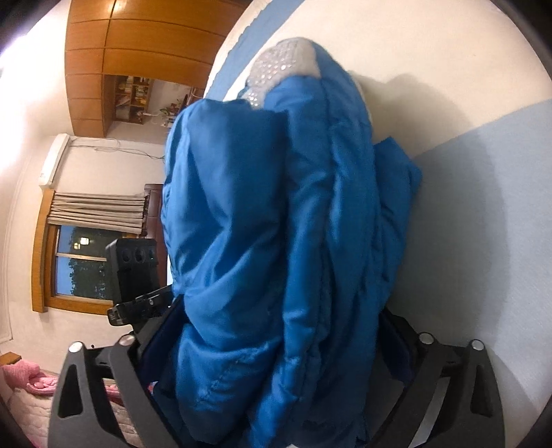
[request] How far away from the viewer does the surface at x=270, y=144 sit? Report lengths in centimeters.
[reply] 6.3 centimeters
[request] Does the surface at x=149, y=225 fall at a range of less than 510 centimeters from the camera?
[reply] yes
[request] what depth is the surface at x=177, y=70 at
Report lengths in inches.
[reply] 64.7 inches
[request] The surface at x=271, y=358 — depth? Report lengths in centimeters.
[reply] 6.3 centimeters
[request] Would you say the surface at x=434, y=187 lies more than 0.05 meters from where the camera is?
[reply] yes
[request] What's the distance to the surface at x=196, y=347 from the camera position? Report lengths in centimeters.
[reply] 6.7 centimeters
